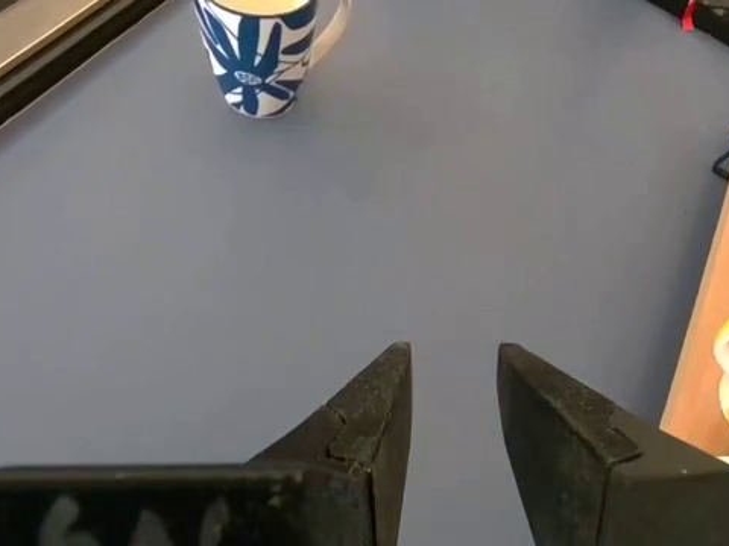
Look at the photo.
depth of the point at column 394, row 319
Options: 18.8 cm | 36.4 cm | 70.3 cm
36.4 cm

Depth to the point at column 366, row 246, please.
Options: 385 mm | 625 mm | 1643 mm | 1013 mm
385 mm

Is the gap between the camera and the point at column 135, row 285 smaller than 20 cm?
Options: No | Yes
No

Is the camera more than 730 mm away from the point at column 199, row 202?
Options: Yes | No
No

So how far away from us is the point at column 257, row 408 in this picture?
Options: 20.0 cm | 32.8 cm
32.8 cm

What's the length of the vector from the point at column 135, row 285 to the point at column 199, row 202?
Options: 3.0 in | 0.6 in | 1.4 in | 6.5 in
3.0 in

